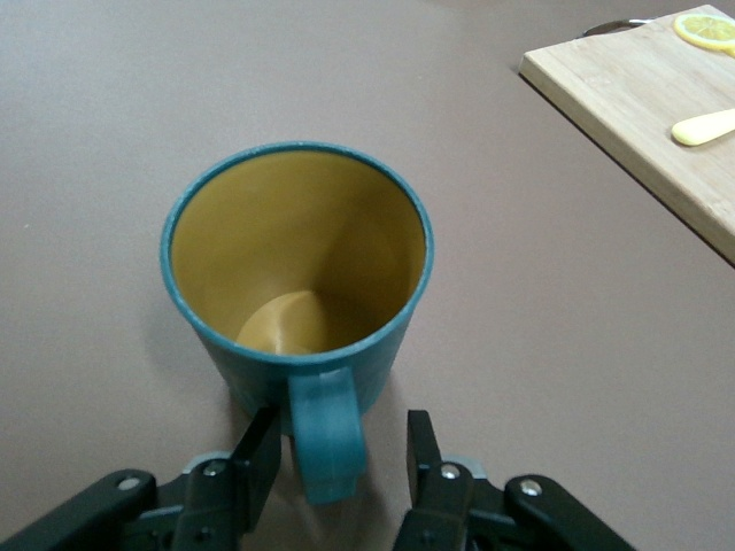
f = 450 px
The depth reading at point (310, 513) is 18.1 cm.
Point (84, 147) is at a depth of 28.0 cm.
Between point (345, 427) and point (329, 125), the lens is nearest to point (345, 427).
